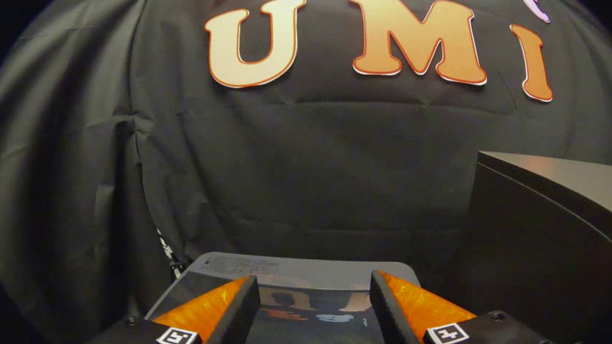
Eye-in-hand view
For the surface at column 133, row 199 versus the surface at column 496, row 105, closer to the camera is the surface at column 496, row 105.
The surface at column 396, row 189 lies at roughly 0.582 m from the camera.
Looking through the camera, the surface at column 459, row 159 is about 0.527 m away.
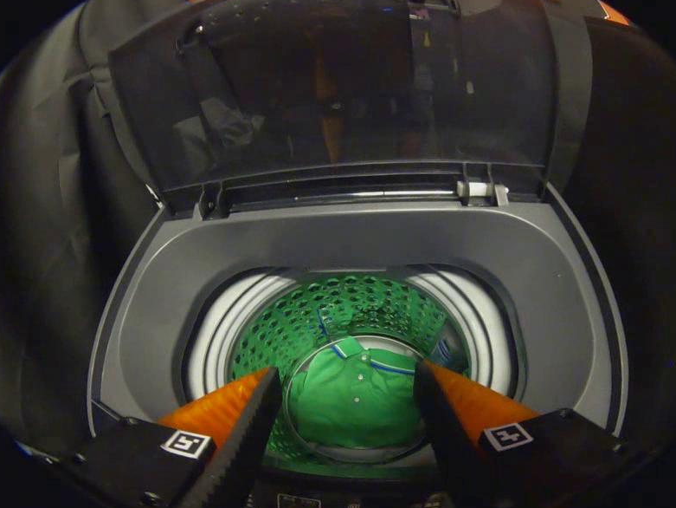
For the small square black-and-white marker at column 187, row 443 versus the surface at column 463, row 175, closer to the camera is the small square black-and-white marker at column 187, row 443.
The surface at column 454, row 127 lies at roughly 0.205 m from the camera.
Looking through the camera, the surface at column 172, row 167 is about 0.269 m away.
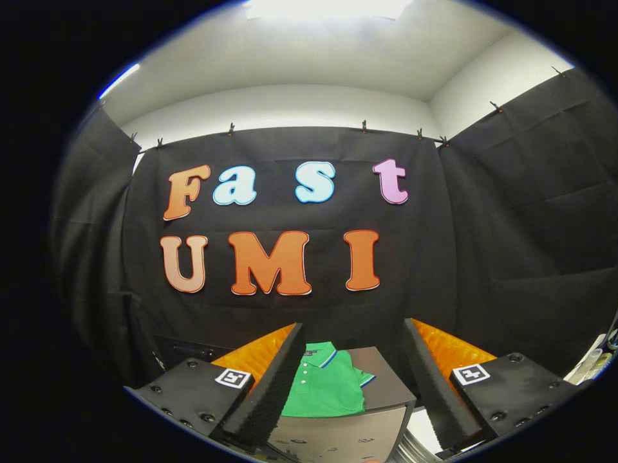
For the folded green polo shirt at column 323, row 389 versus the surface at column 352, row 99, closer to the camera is the folded green polo shirt at column 323, row 389.
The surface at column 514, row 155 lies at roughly 0.699 m from the camera.
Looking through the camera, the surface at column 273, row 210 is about 1.077 m away.
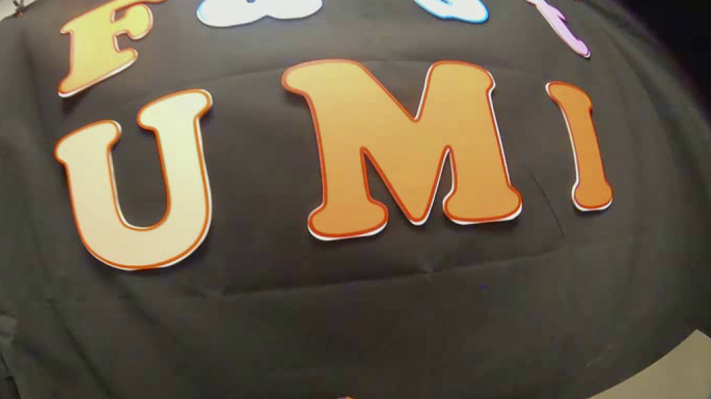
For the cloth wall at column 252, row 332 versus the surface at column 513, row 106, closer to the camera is the cloth wall at column 252, row 332.
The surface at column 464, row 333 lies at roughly 0.527 m from the camera.
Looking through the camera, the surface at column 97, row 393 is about 0.423 m away.
